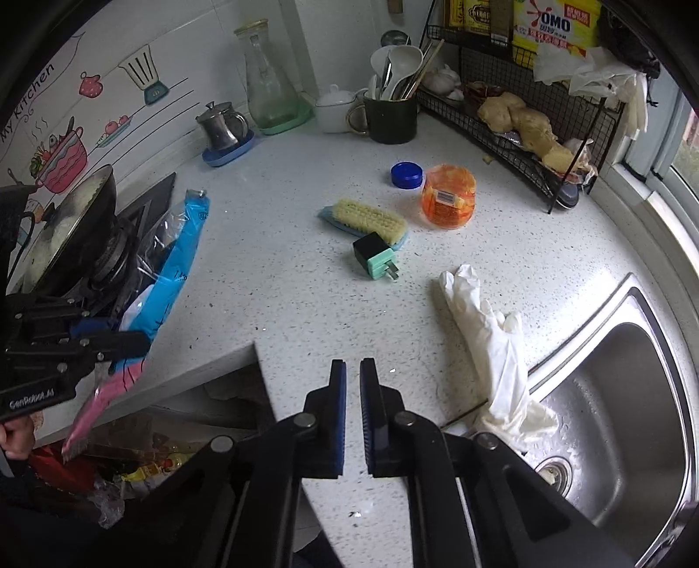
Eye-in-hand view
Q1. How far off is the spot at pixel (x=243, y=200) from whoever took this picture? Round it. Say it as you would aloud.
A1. fifteen inches

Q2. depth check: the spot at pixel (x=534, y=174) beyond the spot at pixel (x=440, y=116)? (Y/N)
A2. N

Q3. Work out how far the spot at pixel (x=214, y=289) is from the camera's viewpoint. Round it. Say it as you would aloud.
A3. twelve inches

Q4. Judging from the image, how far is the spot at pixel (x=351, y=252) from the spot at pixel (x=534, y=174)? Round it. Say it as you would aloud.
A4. eleven inches

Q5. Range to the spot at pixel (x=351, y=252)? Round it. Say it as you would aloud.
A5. twelve inches

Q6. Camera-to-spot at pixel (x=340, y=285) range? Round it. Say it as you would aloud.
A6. eleven inches

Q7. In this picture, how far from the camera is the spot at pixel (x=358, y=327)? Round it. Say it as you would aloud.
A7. ten inches

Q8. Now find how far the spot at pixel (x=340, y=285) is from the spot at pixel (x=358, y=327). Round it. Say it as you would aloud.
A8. two inches

